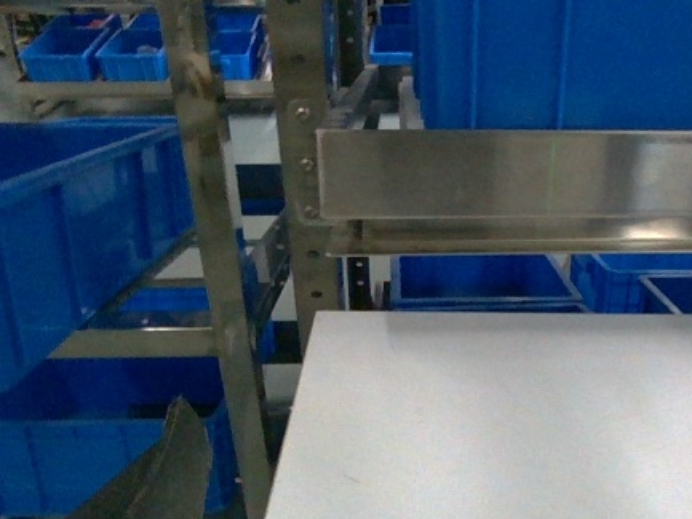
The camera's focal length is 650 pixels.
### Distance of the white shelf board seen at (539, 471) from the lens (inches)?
16.5

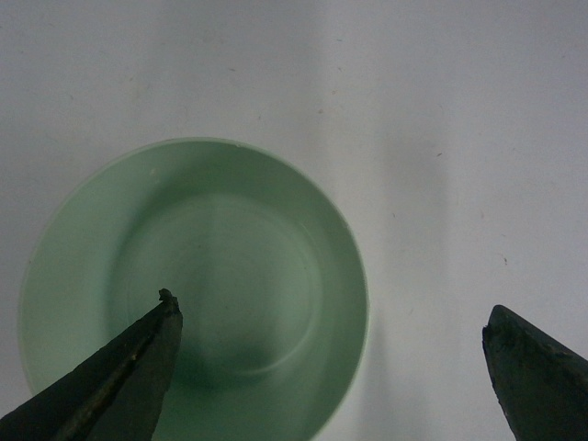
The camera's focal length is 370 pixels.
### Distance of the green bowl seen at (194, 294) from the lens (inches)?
6.5

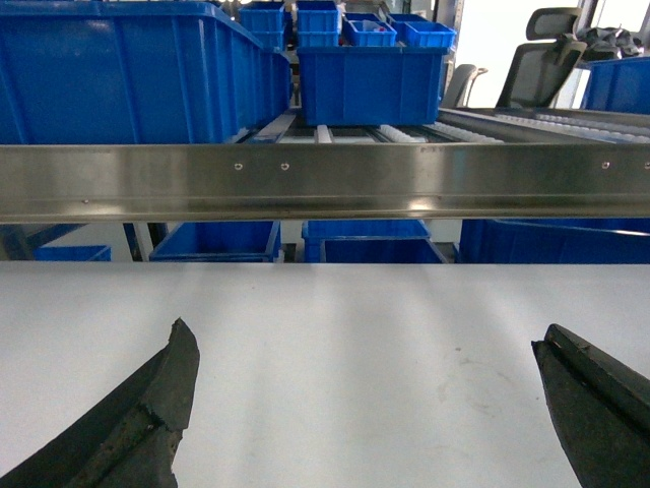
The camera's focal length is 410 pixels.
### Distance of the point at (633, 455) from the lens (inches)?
2.7

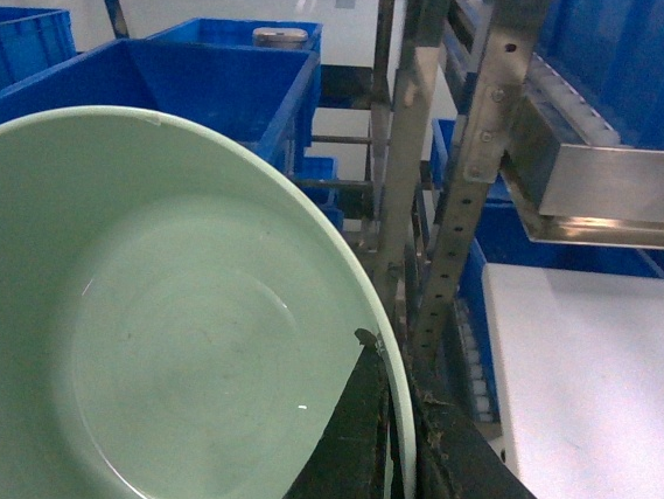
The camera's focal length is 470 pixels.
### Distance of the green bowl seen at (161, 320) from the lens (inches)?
5.0

